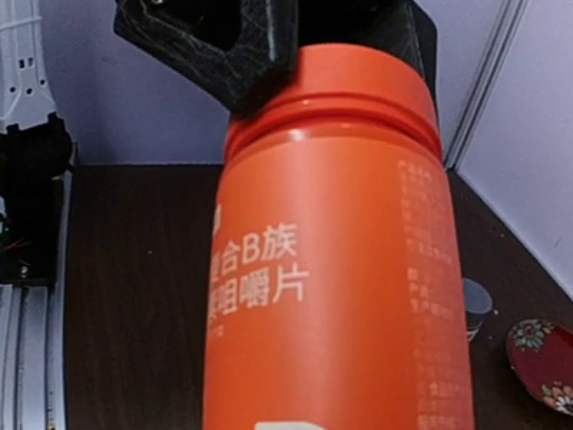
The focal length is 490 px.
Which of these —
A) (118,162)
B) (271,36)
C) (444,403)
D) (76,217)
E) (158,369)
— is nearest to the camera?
(444,403)

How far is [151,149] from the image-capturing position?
76.1 cm

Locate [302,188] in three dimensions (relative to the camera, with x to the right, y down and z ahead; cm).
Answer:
(0.3, -0.4, 8.2)

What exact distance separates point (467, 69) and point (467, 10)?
0.406 ft

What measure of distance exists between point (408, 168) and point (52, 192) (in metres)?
0.54

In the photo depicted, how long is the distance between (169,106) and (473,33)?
1.845ft

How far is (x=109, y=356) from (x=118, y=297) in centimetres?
7.9

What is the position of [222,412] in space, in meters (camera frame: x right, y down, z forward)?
(-0.011, 0.032, 0.074)

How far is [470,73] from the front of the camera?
34.66 inches

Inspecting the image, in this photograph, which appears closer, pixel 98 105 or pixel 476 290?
pixel 476 290

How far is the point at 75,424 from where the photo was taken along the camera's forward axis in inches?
14.34

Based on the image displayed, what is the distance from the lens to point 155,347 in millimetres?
454

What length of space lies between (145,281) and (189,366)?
125 millimetres

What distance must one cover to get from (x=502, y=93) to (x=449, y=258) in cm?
89.0

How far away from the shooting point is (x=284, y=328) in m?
0.07

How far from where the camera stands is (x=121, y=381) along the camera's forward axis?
16.22 inches

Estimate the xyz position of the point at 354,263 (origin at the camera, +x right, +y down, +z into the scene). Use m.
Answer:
(0.011, 0.007, 0.075)

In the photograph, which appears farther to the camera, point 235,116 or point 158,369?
point 158,369

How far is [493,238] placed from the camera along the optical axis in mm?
753

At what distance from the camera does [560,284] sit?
0.70 m

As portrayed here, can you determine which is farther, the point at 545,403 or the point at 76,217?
the point at 76,217

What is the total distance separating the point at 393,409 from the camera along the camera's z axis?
0.07 metres

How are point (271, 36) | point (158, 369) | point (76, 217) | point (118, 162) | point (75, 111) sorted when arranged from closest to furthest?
1. point (271, 36)
2. point (158, 369)
3. point (76, 217)
4. point (75, 111)
5. point (118, 162)
